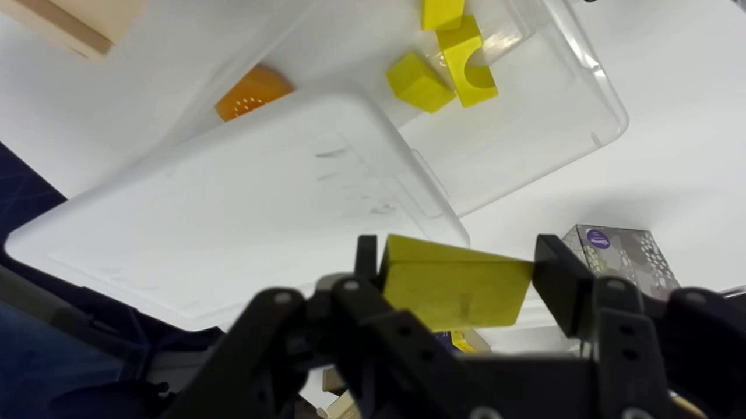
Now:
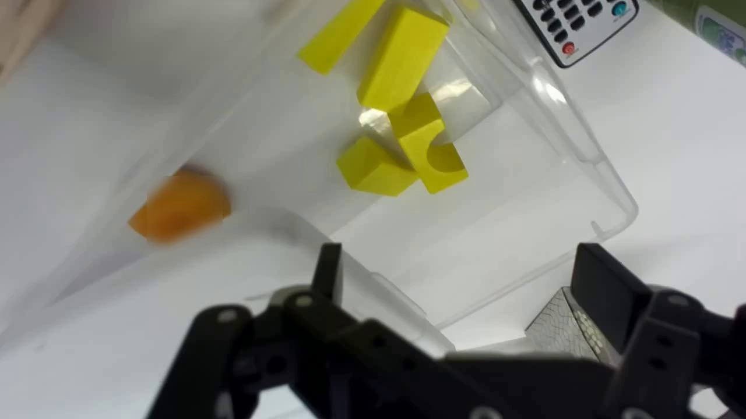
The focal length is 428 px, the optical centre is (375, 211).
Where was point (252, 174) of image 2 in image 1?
[314, 79]
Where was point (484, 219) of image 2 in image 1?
[508, 144]
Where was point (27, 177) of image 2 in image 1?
[138, 63]
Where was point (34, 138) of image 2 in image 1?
[149, 29]
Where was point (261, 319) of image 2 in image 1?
on the gripper
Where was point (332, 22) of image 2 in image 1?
out of view
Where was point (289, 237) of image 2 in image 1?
[355, 99]
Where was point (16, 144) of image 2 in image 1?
[135, 33]
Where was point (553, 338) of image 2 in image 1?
hidden
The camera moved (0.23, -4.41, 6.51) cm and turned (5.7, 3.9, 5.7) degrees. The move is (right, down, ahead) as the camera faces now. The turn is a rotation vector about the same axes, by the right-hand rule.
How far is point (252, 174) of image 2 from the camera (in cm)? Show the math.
Same point in image 1: (314, 79)
Lens distortion: small
Corrected for the turn = (314, 79) rotated by (-5.7, -3.9, -5.7) degrees = (275, 131)
Parallax in y = 131 - 174 = -43 px
Pixels from centre = 131 - 211 = -80 px
Depth = (focal length * move down - pixels from centre * move ahead) / parallax = (428 * (-4.41) - (-80) * 6.51) / (-43) = (-1887.48 - (-520.8)) / (-43) = -1366.68 / (-43) = 31.8 cm
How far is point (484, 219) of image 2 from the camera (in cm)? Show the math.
Same point in image 1: (508, 144)
Lens distortion: small
Corrected for the turn = (508, 144) rotated by (-5.7, -3.9, -5.7) degrees = (470, 177)
Parallax in y = 177 - 219 = -42 px
Pixels from centre = 177 - 211 = -34 px
Depth = (focal length * move down - pixels from centre * move ahead) / parallax = (428 * (-4.41) - (-34) * 6.51) / (-42) = (-1887.48 - (-221.34)) / (-42) = -1666.14 / (-42) = 39.7 cm
